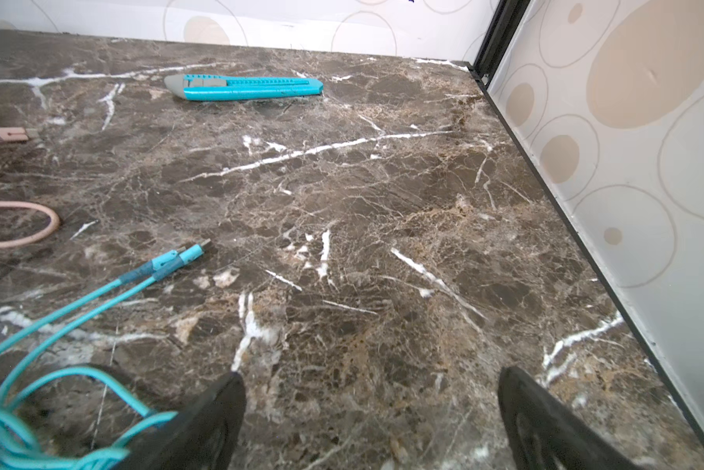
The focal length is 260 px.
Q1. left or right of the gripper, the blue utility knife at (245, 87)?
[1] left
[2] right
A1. 1

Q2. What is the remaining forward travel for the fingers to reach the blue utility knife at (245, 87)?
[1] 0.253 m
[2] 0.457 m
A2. 1

